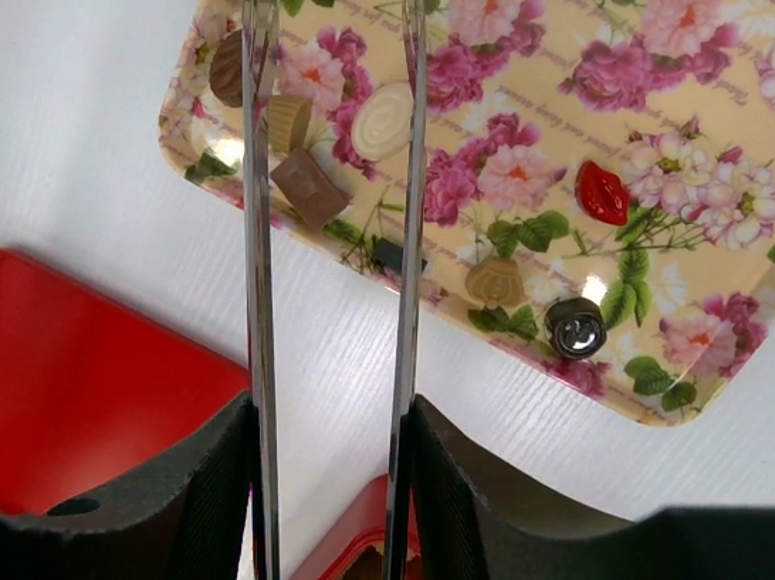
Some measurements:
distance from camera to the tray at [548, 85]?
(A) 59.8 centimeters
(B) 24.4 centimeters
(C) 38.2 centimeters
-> (B)
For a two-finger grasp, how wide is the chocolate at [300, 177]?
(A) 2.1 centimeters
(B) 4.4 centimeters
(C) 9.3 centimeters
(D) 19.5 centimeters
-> (A)
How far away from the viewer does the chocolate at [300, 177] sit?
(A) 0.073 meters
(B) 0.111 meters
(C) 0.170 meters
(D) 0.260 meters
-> (D)
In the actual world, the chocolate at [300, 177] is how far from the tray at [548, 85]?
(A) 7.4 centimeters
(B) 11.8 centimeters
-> (B)
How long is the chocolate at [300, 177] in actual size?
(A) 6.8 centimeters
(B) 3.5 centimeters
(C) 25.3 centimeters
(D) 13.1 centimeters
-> (B)
